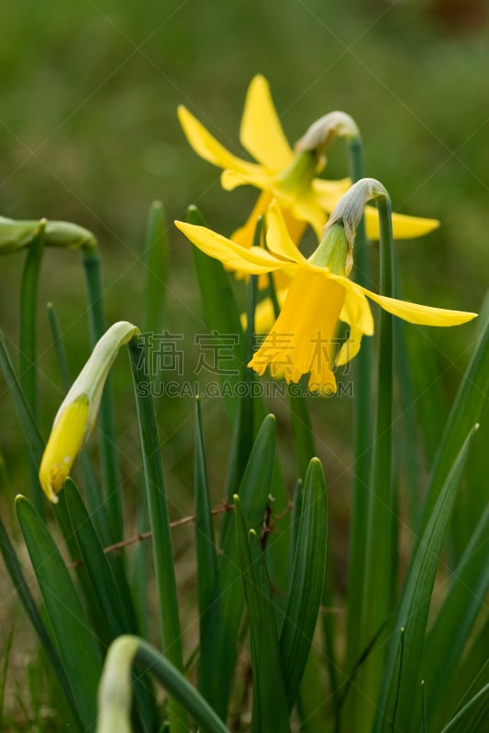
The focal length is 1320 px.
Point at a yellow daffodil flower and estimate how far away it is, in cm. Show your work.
Position in the image: (311, 301)
Endpoints: (176, 222), (457, 323)
Apparent size = √((457 − 176)² + (323 − 222)²) = 299 px
Real size ≈ 7.8 cm
Depth = focal length × real size ÷ apparent size = 1320 × 7.8 ÷ 299 = 34.4 cm
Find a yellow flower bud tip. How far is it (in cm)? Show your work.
Position in the image: (63, 446)
Endpoints: (46, 495), (83, 394)
Apparent size = √((83 − 46)² + (495 − 394)²) = 108 px
Real size ≈ 2.5 cm
Depth = focal length × real size ÷ apparent size = 1320 × 2.5 ÷ 108 = 30.6 cm
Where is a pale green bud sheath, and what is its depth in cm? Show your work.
Position in the image: (80, 409)
Endpoints: (45, 491), (120, 321)
Apparent size = √((120 − 45)² + (491 − 321)²) = 186 px
Real size ≈ 4.4 cm
Depth = focal length × real size ÷ apparent size = 1320 × 4.4 ÷ 186 = 31.2 cm
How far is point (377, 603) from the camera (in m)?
0.404
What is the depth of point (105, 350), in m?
0.314
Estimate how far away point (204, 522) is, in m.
0.373
